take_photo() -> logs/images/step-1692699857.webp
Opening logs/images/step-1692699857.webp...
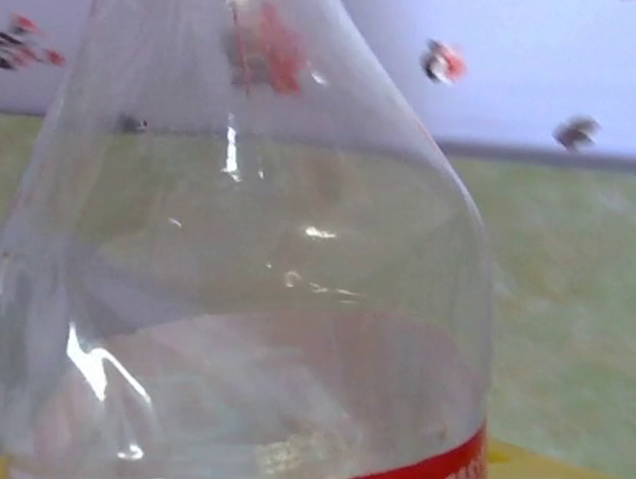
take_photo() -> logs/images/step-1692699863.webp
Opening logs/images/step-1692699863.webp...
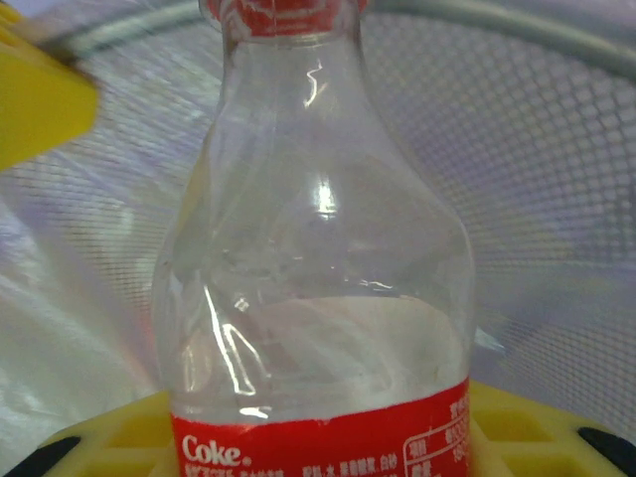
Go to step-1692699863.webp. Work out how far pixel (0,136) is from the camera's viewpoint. 9.7 cm
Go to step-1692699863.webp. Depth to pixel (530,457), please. 5.8 cm
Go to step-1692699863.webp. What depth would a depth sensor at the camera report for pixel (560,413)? 6.8 cm
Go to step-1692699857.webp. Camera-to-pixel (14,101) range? 70.3 cm
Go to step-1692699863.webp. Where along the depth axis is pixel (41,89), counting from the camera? 10.2 cm
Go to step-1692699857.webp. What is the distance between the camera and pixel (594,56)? 51.6 cm
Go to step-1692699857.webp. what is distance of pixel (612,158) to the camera 59.7 cm
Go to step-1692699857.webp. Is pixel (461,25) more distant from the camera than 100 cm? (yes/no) no
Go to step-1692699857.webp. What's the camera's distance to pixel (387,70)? 56.6 cm
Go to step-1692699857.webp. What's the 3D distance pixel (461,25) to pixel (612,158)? 20.5 cm
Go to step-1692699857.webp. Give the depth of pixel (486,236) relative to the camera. 55.8 cm
